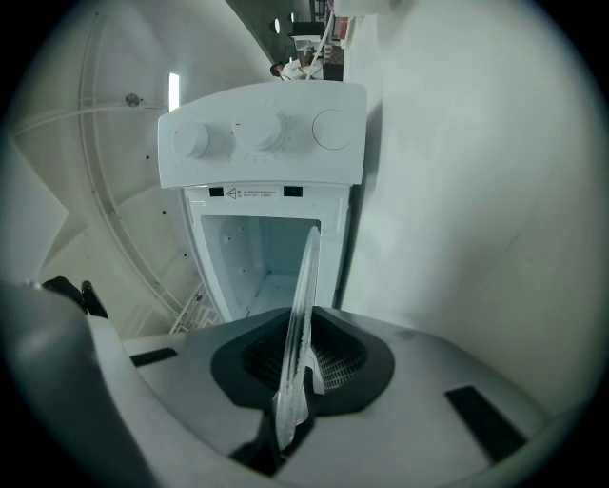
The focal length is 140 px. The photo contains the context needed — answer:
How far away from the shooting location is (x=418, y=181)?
2.87 inches

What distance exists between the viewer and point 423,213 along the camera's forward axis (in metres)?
0.07

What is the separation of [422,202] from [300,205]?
124 mm

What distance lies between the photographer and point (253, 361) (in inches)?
2.21

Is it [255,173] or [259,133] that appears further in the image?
[255,173]

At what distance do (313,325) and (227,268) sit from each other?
0.797ft

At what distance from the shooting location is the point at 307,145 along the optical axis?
111 millimetres

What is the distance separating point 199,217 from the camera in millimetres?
180

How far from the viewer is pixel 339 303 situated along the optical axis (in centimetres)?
25.4

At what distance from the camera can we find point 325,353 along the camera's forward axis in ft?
0.28

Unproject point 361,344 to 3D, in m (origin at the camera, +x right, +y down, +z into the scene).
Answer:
(0.026, 0.052, 0.059)

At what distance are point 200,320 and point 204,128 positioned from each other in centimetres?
349.0

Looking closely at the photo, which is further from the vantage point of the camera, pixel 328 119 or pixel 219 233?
pixel 219 233

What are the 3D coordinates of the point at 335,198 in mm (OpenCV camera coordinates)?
(32, -47, 161)

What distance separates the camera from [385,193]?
11.5 cm

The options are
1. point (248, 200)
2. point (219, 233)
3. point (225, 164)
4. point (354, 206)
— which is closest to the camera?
point (225, 164)

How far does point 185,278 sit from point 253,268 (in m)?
3.25

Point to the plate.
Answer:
[303,315]
